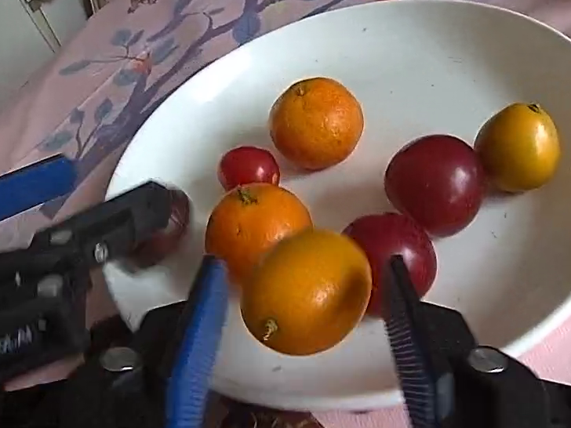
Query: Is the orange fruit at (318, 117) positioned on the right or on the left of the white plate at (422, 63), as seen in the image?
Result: Left
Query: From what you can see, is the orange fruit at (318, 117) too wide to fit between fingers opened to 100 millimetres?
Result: No
